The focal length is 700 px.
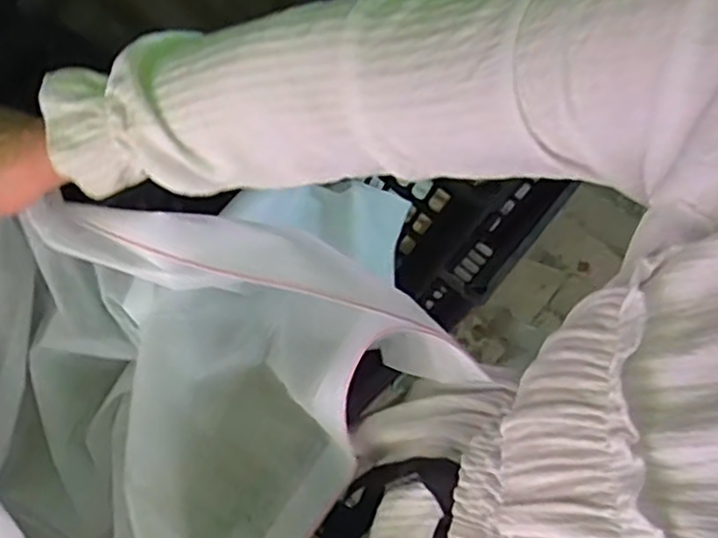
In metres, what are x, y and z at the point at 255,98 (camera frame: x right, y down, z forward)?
(-0.055, -0.088, 0.365)

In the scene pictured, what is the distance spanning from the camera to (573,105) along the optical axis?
0.931ft

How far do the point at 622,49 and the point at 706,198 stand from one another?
0.058 m

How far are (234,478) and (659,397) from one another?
1.205 ft

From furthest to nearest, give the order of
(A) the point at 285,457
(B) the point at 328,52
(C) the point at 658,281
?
(A) the point at 285,457 > (B) the point at 328,52 > (C) the point at 658,281

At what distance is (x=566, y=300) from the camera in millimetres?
1634

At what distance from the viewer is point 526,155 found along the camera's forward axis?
31.3 centimetres

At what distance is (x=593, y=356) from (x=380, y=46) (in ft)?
0.530

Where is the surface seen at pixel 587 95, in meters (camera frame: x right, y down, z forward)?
(0.082, -0.063, 0.279)

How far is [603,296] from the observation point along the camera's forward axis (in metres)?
0.287

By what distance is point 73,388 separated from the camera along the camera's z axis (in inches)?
24.44

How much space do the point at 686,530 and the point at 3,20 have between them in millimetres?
1279

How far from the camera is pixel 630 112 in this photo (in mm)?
274

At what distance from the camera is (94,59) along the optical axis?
1243 millimetres

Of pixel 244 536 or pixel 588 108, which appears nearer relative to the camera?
pixel 588 108

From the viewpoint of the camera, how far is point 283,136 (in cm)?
37.4

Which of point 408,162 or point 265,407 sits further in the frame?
point 265,407

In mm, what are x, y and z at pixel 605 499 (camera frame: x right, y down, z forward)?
(83, 79, 251)

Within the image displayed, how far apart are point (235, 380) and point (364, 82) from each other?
12.08 inches

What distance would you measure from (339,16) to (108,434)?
403 millimetres

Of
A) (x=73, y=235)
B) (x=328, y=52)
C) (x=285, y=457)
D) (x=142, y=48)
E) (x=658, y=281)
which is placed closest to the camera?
(x=658, y=281)

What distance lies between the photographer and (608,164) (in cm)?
30.1

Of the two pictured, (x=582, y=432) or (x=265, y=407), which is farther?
(x=265, y=407)
